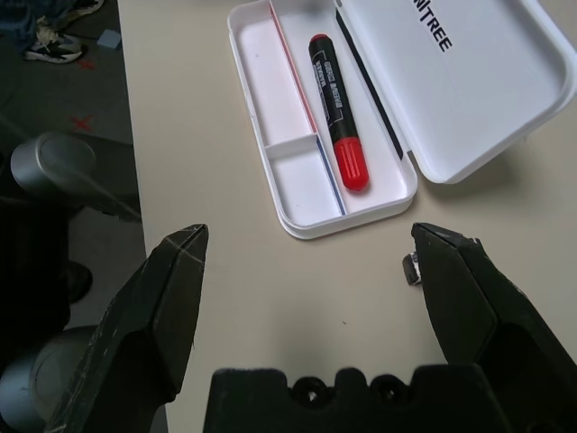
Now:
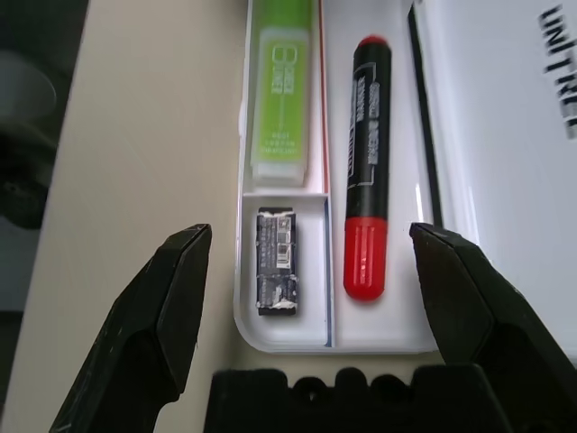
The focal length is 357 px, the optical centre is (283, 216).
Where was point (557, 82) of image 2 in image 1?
[427, 25]
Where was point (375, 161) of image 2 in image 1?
[340, 105]
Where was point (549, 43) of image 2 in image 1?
[418, 5]
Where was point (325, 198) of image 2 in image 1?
[315, 135]
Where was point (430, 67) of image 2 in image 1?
[359, 42]
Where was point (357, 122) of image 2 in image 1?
[322, 87]
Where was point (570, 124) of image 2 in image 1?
[440, 44]
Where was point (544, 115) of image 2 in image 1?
[427, 45]
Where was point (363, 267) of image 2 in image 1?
[352, 166]
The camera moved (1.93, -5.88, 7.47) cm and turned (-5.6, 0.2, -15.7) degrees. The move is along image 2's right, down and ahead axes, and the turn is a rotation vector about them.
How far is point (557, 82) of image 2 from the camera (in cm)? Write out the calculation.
Match in image 1: (427, 25)
Lens distortion: small
Corrected for the turn = (427, 25) rotated by (5.6, -0.2, 15.7) degrees = (487, 28)
Shift in x = 487 - 557 = -70 px
Pixels from centre = 487 - 283 = 204 px
Depth = (focal length * move right - pixels from centre * move ahead) / shift = (357 * 1.93 - 204 * 7.47) / (-70) = (689.01 - 1523.88) / (-70) = -834.87 / (-70) = 11.9 cm
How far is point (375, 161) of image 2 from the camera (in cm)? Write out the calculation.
Match in image 1: (340, 105)
Lens distortion: small
Corrected for the turn = (340, 105) rotated by (5.6, -0.2, 15.7) degrees = (374, 86)
Shift in y = 86 - 161 = -75 px
Pixels from centre = 86 - 216 = -130 px
Depth = (focal length * move down - pixels from centre * move ahead) / shift = (357 * (-5.88) - (-130) * 7.47) / (-75) = (-2099.16 - (-971.1)) / (-75) = -1128.06 / (-75) = 15.0 cm
